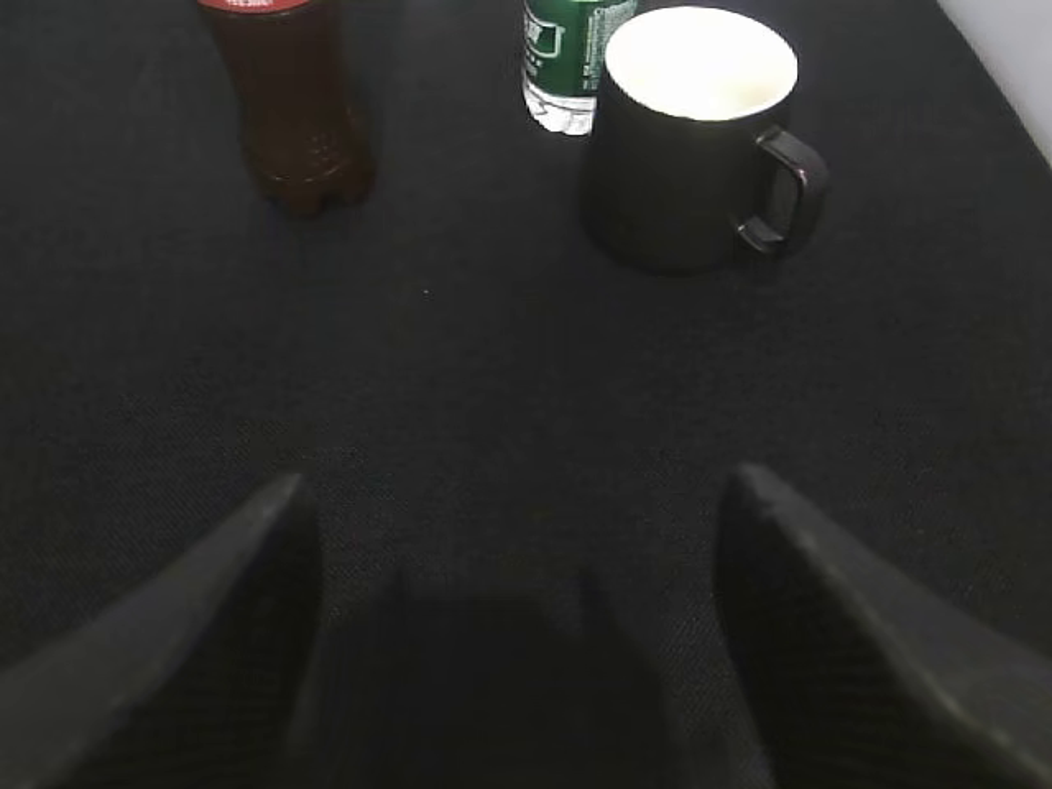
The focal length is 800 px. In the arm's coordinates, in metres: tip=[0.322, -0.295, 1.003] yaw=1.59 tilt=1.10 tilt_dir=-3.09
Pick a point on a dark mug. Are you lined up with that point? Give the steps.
Dark mug: at (682, 138)
Where the gripper would land if lowered straight down: (548, 783)
Error right in the picture ≈ 0.066 m
Error up in the picture ≈ 0.225 m
Picture right, in the arm's axes = (cos(yaw), sin(yaw)) = (cos(1.59), sin(1.59)) = (-0.019, 1.000)
Picture up, in the arm's axes = (-sin(yaw), cos(yaw)) = (-1.000, -0.019)
Move = error right × picture right + error up × picture up = 0.066 × (-0.019, 1.000) + 0.225 × (-1.000, -0.019) = (-0.226, 0.062) m
Target = tip + move = (0.322, -0.295) + (-0.226, 0.062) = (0.096, -0.233) m
Length of the move = √((-0.226)² + 0.062²) = 0.234 m
Lined up (within 0.02 m)? 0.234 ≥ 0.02, so no
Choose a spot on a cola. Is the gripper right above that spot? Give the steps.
Cola: at (298, 99)
Where the gripper would land if lowered straight down: (548, 783)
Error right in the picture ≈ -0.097 m
Error up in the picture ≈ 0.254 m
Picture right, in the arm's axes = (cos(yaw), sin(yaw)) = (cos(1.59), sin(1.59)) = (-0.019, 1.000)
Picture up, in the arm's axes = (-sin(yaw), cos(yaw)) = (-1.000, -0.019)
Move = error right × picture right + error up × picture up = -0.097 × (-0.019, 1.000) + 0.254 × (-1.000, -0.019) = (-0.252, -0.102) m
Target = tip + move = (0.322, -0.295) + (-0.252, -0.102) = (0.070, -0.397) m
Length of the move = √((-0.252)² + (-0.102)²) = 0.272 m
Lined up (within 0.02 m)? 0.272 ≥ 0.02, so no
